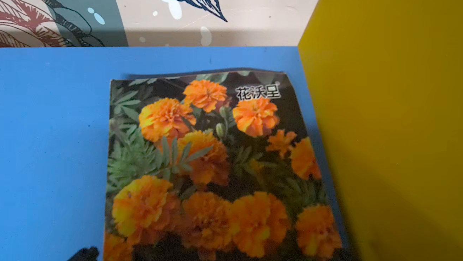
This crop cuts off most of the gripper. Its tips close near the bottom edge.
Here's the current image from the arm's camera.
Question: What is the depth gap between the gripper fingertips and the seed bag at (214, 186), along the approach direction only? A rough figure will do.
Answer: 3 centimeters forward.

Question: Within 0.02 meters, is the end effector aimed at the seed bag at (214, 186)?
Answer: Yes.

